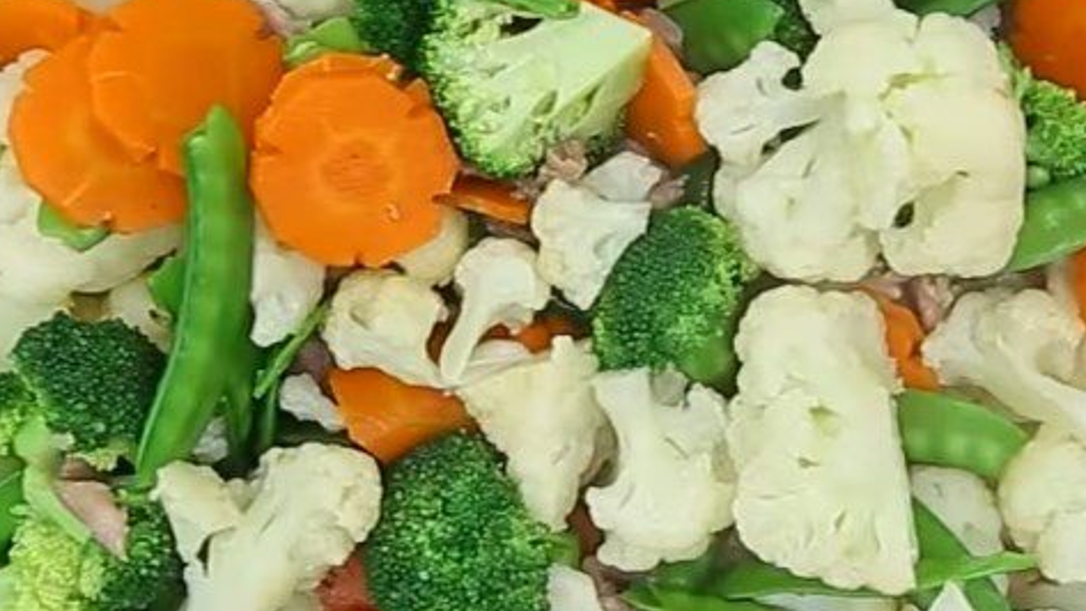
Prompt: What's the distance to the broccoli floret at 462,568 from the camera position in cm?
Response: Around 55.8 cm.

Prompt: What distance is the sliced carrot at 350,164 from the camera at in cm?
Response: Around 54.7 cm.

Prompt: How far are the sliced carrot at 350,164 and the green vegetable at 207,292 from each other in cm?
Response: Around 3.4 cm.

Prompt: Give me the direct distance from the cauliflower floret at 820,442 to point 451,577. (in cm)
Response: Around 6.9 cm.

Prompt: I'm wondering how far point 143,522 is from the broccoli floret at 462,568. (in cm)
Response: Around 5.8 cm.

